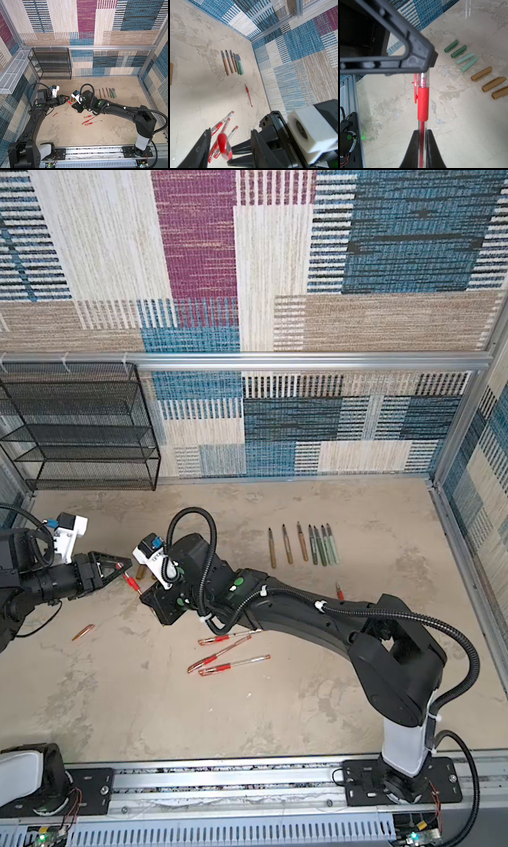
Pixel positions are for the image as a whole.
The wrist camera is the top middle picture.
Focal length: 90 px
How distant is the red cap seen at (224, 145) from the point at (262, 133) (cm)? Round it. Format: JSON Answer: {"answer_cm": 9}
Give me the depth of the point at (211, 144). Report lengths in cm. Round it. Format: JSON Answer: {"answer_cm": 29}
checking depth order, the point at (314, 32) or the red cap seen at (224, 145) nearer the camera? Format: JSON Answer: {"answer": "red cap seen at (224, 145)"}
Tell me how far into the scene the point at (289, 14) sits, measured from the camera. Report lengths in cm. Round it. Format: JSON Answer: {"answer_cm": 78}
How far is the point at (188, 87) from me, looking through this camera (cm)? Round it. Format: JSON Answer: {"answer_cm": 26}
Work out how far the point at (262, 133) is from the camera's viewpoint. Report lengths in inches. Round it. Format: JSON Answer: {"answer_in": 6}
